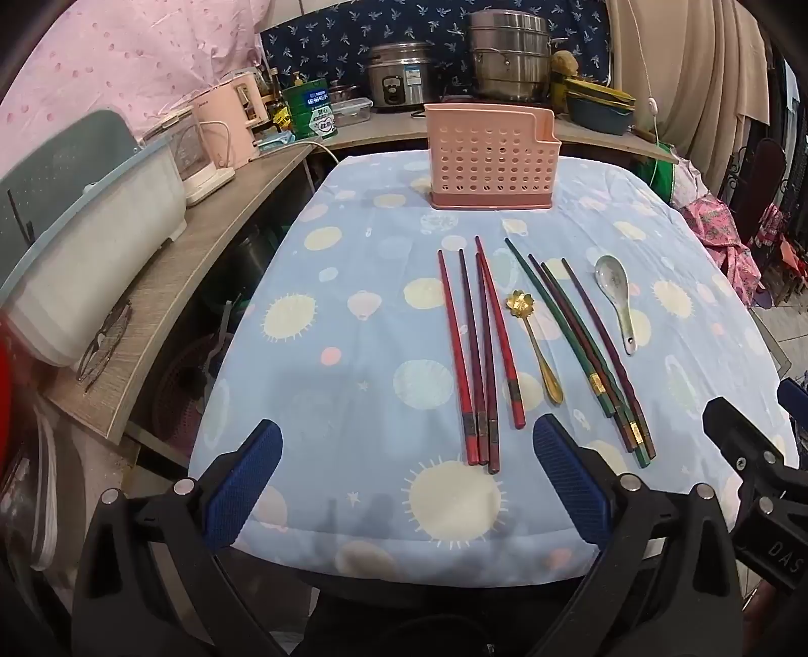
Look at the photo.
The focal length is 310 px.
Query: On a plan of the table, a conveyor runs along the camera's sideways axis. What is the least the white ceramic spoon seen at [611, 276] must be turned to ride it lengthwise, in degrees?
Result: 86 degrees
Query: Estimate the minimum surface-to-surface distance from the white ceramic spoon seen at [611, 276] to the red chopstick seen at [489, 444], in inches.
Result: 5 inches
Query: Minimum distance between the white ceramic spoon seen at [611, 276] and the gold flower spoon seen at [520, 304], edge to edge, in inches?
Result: 3 inches
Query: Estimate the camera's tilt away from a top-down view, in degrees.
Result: 39 degrees
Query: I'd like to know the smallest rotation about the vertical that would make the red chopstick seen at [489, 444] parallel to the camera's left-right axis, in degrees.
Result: 84 degrees
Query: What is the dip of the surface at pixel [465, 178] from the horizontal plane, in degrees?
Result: 89 degrees
